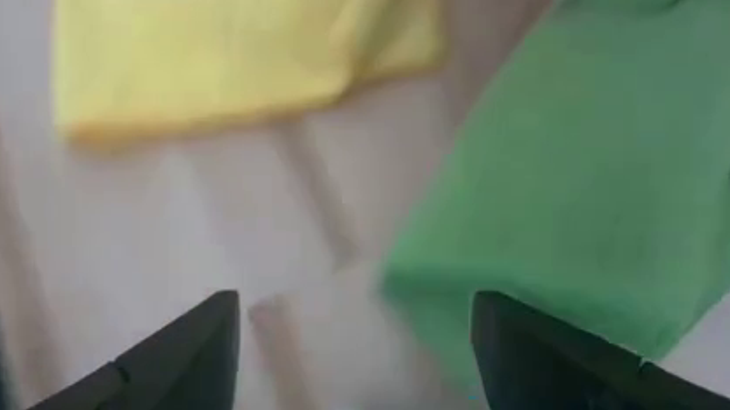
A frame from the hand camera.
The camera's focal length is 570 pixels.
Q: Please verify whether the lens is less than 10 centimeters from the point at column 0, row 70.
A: Nope
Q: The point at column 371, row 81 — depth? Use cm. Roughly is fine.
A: ~20 centimeters
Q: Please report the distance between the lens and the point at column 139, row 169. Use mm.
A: ~207 millimeters
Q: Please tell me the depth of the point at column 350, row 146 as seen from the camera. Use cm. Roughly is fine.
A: ~20 centimeters
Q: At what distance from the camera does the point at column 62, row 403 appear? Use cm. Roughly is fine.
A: ~6 centimeters
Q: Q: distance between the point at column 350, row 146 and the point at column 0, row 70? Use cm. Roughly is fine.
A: ~16 centimeters
